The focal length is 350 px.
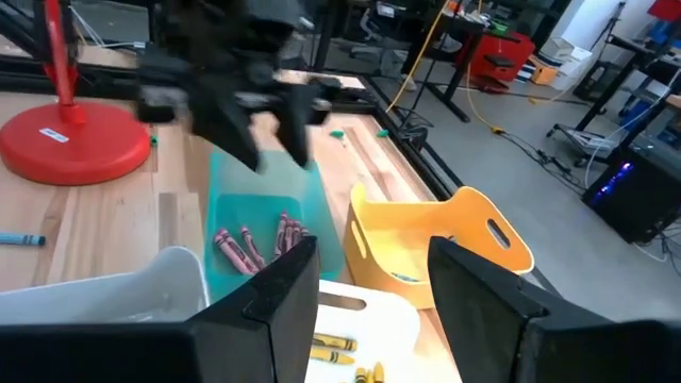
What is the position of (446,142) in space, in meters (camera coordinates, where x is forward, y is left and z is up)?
(2.691, -0.770, 0.383)

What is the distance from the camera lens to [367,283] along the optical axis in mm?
358

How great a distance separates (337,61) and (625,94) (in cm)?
329.3

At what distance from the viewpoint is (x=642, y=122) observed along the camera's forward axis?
2.508 m

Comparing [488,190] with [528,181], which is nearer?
[488,190]

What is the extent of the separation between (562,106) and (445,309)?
5.212 metres

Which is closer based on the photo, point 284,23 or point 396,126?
point 284,23

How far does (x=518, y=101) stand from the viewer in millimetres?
4030

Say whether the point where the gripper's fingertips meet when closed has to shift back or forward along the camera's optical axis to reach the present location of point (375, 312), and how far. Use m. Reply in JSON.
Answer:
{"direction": "forward", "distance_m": 0.196}

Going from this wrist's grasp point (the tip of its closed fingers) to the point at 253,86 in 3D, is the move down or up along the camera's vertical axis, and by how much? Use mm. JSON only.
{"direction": "up", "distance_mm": 110}

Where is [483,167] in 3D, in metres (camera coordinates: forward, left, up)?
(2.543, -1.004, 0.174)

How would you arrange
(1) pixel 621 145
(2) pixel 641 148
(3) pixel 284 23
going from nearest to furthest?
(3) pixel 284 23 → (2) pixel 641 148 → (1) pixel 621 145

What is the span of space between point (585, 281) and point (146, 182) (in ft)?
7.181

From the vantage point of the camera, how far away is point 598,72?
4.364 m

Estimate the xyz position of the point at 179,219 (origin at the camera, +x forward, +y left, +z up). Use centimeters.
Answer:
(39.3, 19.3, -3.3)

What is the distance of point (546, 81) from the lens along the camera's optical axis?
4584mm

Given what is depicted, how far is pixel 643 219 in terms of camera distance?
2230mm

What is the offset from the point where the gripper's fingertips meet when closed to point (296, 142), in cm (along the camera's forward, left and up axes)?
(18.3, 5.4, 6.0)

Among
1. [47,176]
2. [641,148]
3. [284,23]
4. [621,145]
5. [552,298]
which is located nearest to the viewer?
[552,298]

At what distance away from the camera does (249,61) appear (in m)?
0.296

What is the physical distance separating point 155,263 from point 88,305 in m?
0.063

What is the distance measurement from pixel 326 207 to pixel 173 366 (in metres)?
0.353

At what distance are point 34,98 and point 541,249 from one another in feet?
7.284

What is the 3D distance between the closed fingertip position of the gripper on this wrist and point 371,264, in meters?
0.236

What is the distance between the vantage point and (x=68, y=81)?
0.378 metres

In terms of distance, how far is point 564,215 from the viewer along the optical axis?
7.728 feet

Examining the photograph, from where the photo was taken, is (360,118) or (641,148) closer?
(360,118)
